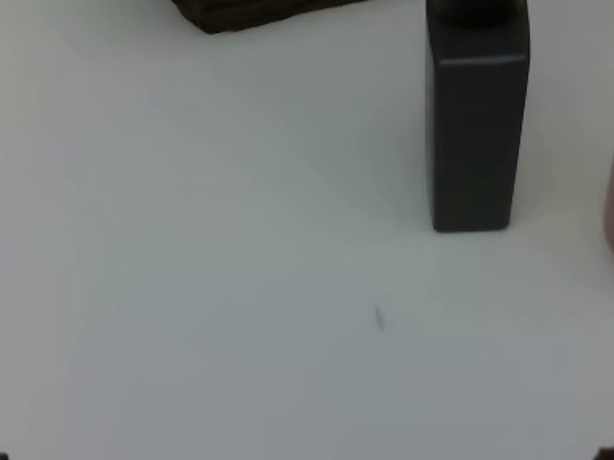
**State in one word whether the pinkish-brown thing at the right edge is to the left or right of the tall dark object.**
Right

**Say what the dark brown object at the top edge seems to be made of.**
It looks like it could be a dark woven material such as wicker, though it is too blurry and cut off to be certain.

**Q: distance between the spot seen at (481, 99) and point (597, 51)?**
About 15.5 centimeters

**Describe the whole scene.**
A mostly bare, pale surface fills the view, with a small dark mark on it. A tall, dark, box-shaped object stands at the upper right, part of a dark brown object shows at the top, and a pinkish-brown thing is cut off at the right edge. Small dark tips, probably the gripper's, show in the bottom corners.

